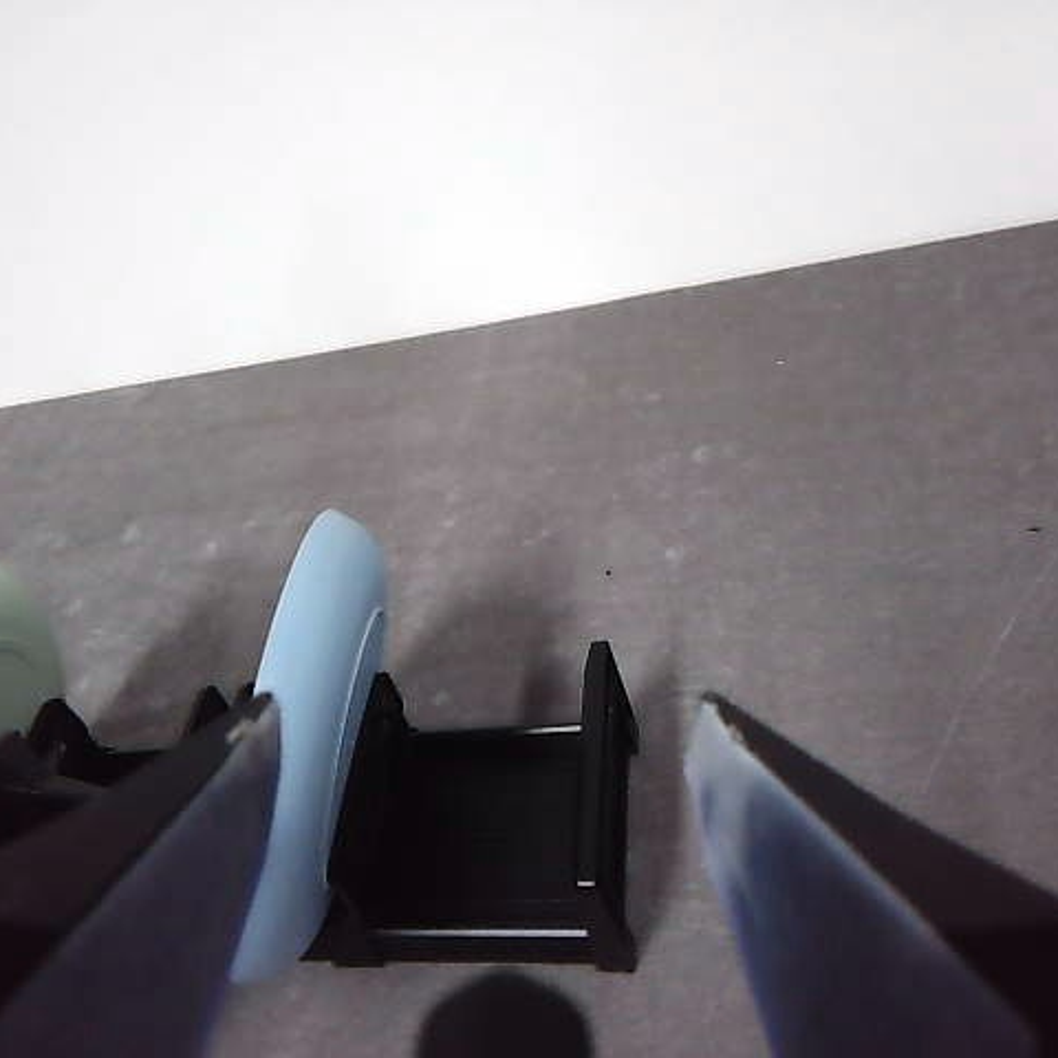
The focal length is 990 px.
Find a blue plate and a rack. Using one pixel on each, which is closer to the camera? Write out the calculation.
Blue plate: pixel (307, 730), depth ≈ 34.9 cm
Rack: pixel (494, 838), depth ≈ 48.2 cm
Depths: 34.9 < 48.2
Closer: blue plate
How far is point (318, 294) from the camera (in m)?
0.820
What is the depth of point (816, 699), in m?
0.490
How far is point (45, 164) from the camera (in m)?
0.768
